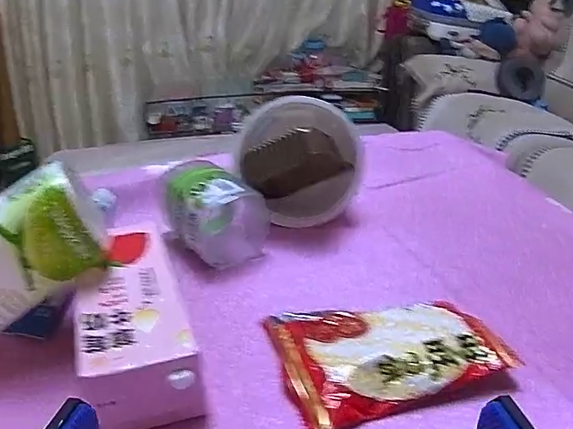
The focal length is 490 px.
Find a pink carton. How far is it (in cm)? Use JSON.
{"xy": [138, 365], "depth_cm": 17.8}
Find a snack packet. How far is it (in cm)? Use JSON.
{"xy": [350, 365], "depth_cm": 21.6}
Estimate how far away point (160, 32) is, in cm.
247.4
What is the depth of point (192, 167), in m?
0.322
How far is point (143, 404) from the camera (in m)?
0.185
